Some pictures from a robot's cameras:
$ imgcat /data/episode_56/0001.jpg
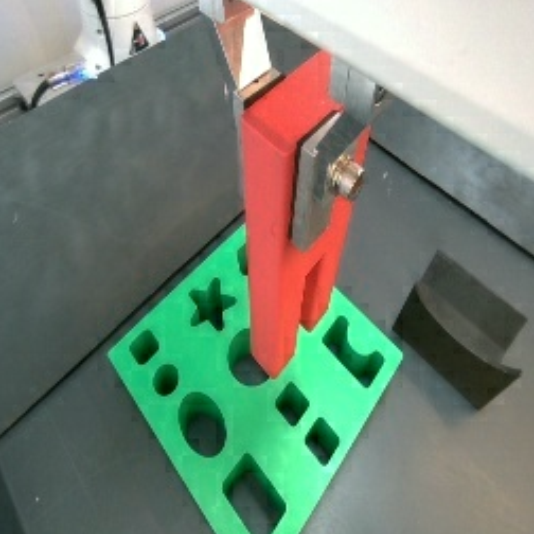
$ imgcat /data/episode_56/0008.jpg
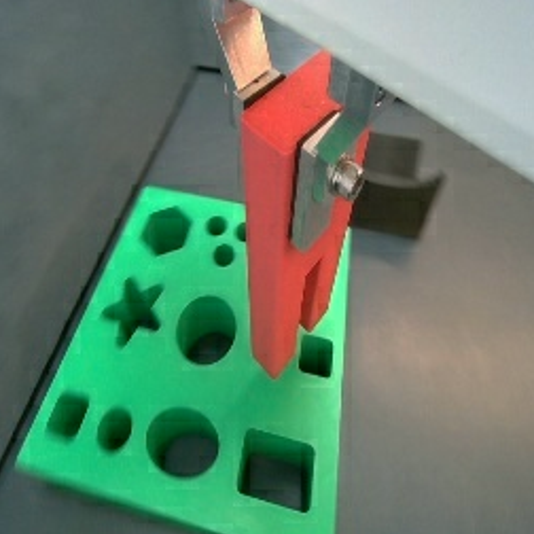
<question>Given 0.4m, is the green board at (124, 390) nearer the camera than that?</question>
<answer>yes</answer>
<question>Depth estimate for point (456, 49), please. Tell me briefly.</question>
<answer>Close to 0.064m.</answer>
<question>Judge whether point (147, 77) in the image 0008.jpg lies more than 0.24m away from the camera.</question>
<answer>yes</answer>
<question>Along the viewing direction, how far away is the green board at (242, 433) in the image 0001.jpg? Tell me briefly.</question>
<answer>Looks like 0.322m.</answer>
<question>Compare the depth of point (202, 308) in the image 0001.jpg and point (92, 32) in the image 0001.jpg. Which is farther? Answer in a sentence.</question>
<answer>Point (92, 32) in the image 0001.jpg lies farther out.</answer>
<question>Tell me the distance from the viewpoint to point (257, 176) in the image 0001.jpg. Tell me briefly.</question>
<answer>Roughly 0.136m from the viewpoint.</answer>
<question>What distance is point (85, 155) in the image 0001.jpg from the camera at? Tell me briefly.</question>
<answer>Depth: 0.376m.</answer>
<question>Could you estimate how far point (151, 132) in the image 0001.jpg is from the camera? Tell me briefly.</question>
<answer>Estimated at 0.420m.</answer>
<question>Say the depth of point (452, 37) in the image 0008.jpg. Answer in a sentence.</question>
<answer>It's roughly 0.063m from the lens.</answer>
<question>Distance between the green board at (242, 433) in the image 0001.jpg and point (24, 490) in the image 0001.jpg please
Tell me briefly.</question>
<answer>Straight line: 0.234m.</answer>
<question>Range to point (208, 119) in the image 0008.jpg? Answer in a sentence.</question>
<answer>That's 0.519m.</answer>
